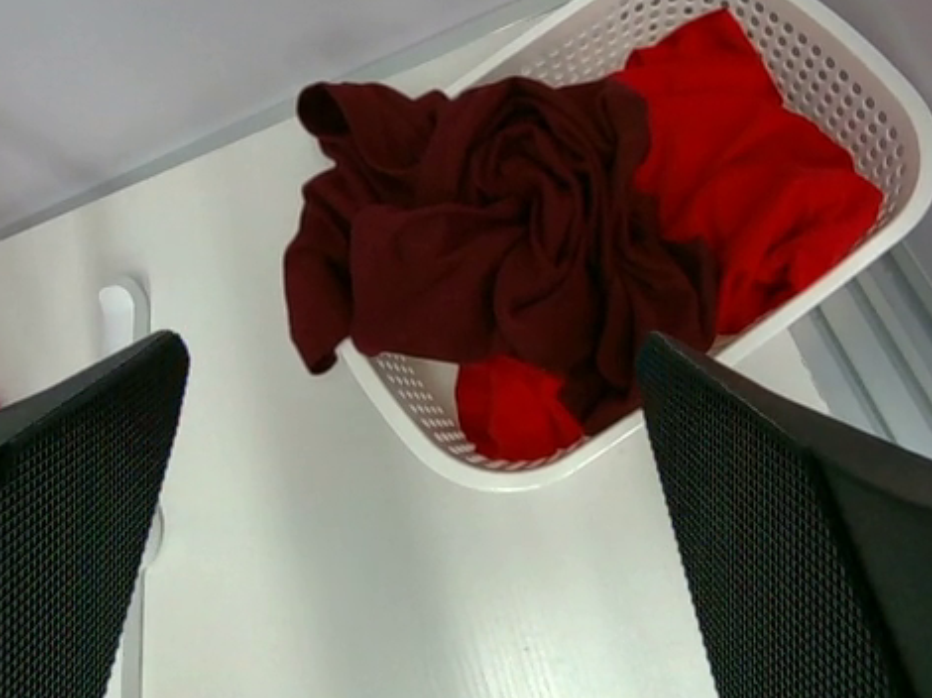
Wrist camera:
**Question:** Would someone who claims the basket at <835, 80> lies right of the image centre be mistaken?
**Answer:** No

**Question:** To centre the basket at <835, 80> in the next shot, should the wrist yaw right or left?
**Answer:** Right

